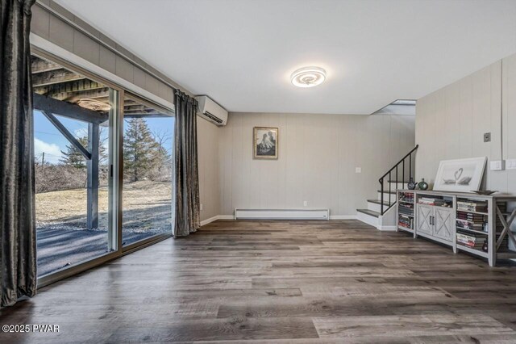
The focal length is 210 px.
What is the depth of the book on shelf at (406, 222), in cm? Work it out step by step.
Opposite edges: (397, 221), (413, 221)
Physical size: about 29.4 cm
Size in pixels = 413 - 397 = 16 px
Distance from the camera = focal length * physical size / size in pixels = 210 * 29.4 / 16 = 385.9 cm
